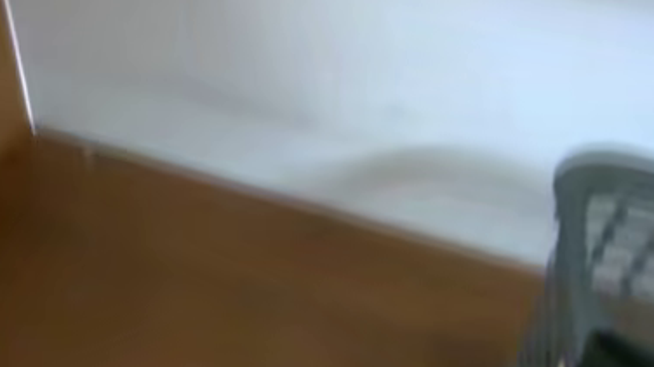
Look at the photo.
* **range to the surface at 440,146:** 67.8 cm
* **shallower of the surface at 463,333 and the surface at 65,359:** the surface at 65,359
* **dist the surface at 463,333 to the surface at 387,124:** 25.6 cm
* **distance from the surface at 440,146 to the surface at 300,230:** 21.0 cm
